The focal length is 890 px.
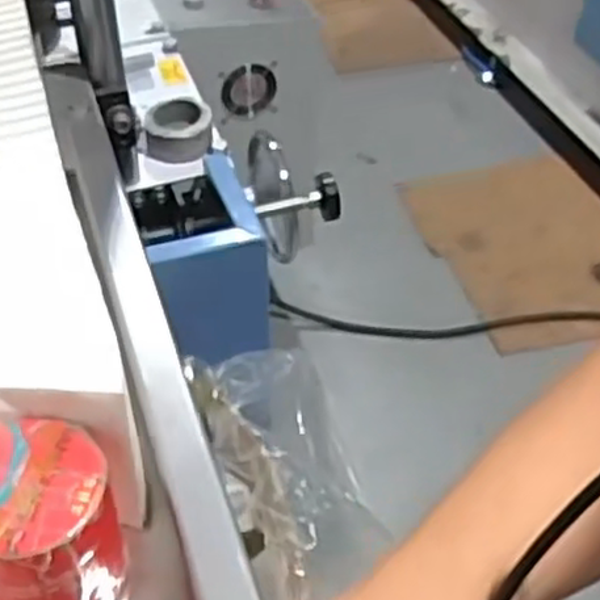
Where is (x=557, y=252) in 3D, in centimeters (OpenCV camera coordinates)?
(50.2, -9.4, 186.0)

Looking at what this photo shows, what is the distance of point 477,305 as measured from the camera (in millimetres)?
1800

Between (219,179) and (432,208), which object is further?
(432,208)

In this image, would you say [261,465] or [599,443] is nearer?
[599,443]

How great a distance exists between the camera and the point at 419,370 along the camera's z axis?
169.2 cm

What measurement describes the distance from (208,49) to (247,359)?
1.906 ft

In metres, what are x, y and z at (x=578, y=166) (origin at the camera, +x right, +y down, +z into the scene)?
(0.601, -0.294, 2.065)

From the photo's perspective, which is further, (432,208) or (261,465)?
(432,208)

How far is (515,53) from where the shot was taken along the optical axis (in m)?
2.302

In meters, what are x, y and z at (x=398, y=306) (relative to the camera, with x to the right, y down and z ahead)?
(0.185, 0.013, 1.773)

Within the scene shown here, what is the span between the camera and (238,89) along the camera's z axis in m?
1.343

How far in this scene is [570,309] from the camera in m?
1.791

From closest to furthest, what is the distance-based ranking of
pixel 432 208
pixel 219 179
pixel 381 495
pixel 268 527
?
pixel 268 527
pixel 219 179
pixel 381 495
pixel 432 208

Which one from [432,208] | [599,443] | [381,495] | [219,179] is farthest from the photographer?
[432,208]

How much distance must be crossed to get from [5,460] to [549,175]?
5.569 ft

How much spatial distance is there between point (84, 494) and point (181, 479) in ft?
0.351

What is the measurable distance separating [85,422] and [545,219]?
1.566 meters

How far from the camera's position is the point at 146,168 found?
98.3 cm

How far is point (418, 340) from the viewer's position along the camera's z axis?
5.690ft

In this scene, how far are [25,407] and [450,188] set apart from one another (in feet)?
5.215

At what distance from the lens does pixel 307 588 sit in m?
0.718

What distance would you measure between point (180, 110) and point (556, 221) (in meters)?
1.086

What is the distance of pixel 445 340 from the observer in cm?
173.4
